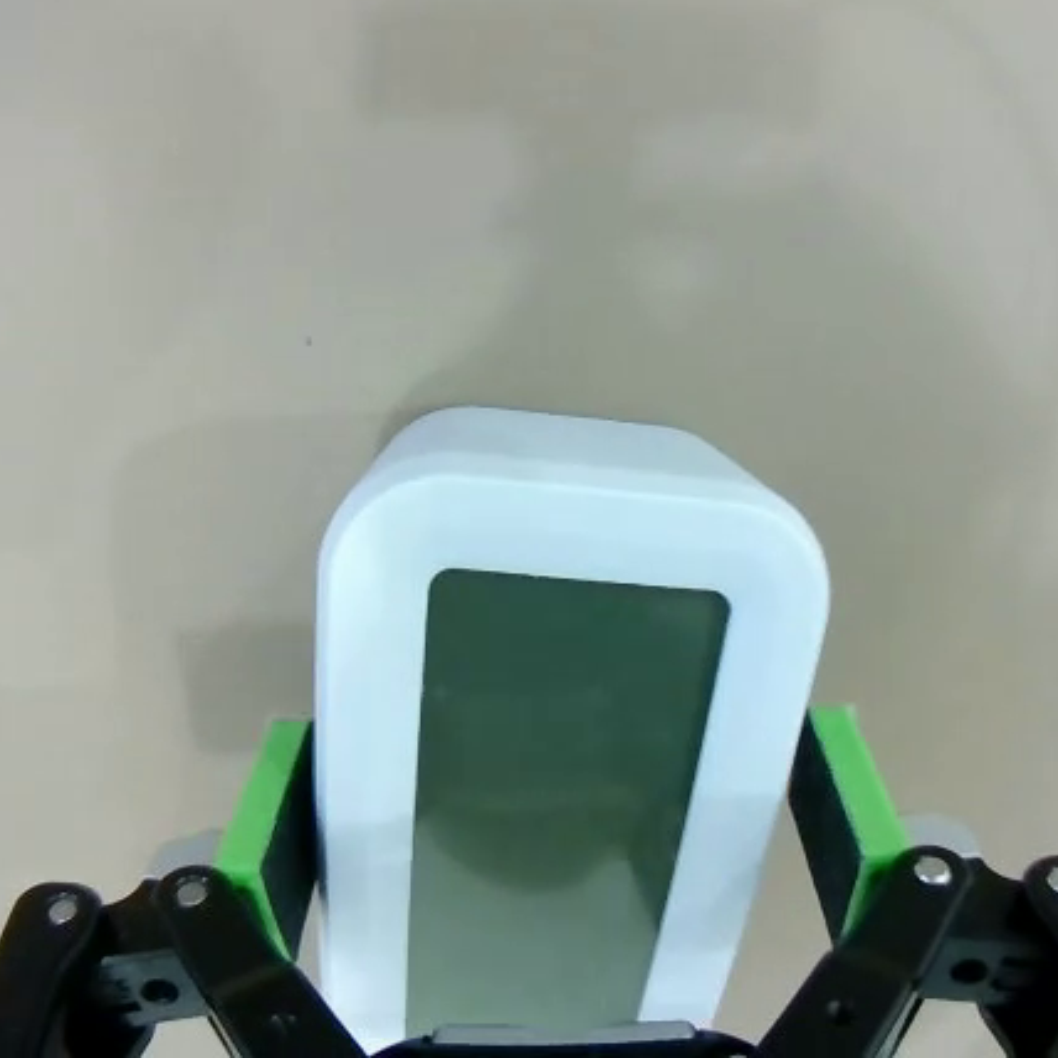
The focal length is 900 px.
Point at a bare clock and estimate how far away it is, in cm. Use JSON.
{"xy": [574, 713], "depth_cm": 10.9}
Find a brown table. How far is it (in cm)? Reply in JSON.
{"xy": [58, 243], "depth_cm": 14.5}
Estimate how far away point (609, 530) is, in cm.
10.3
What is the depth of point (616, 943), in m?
0.121
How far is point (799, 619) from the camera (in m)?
0.107
